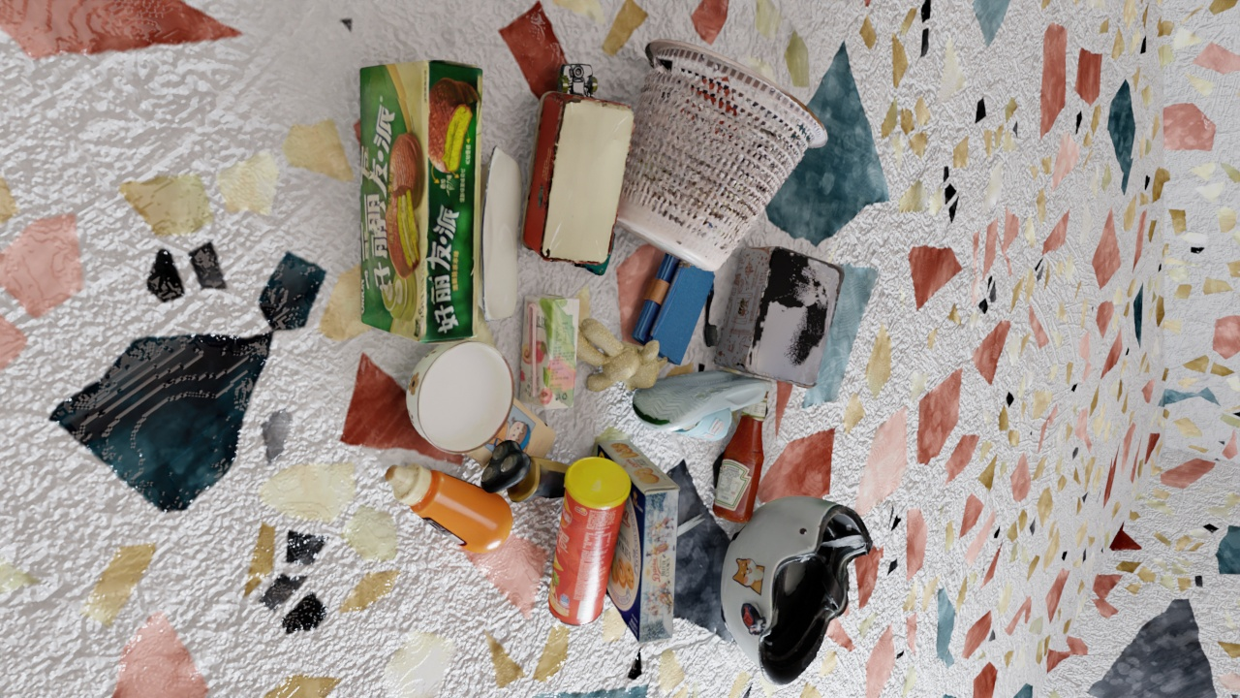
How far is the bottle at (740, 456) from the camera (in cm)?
127.3
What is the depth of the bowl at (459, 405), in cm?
89.1
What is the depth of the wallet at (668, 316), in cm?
112.4
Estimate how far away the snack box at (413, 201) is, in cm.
79.6
